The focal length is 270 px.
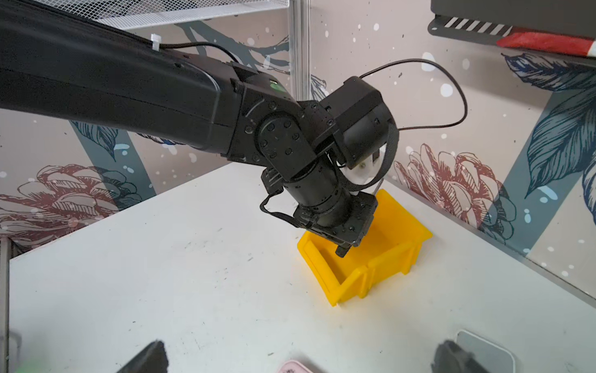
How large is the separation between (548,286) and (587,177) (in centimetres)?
16.8

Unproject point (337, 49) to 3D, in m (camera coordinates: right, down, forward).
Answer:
(0.098, -0.311, 0.677)

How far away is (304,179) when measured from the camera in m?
0.261

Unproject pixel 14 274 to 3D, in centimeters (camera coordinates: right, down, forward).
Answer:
(-49.5, 14.5, 48.0)

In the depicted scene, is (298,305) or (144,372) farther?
(298,305)

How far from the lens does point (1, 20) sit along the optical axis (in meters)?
0.141

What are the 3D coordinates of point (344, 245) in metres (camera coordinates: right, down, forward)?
(0.060, 0.071, 0.344)

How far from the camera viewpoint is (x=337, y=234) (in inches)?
13.11

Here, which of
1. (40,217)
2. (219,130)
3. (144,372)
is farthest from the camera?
(40,217)

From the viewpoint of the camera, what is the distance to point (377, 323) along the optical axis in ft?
1.293

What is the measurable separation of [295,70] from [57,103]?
0.684m

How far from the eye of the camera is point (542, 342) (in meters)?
0.366

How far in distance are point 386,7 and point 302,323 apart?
56.6 cm

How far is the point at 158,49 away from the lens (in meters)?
0.189

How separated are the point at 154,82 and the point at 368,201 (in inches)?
9.92

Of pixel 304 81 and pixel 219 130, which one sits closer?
pixel 219 130

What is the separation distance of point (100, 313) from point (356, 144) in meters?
0.452

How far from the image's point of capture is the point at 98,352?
37.9 centimetres

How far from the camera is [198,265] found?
1.581ft

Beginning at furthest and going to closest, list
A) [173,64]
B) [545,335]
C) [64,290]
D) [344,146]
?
[64,290], [545,335], [344,146], [173,64]

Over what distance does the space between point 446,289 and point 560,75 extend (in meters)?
0.334

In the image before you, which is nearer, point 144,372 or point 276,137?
point 144,372

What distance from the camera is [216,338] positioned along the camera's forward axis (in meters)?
0.387
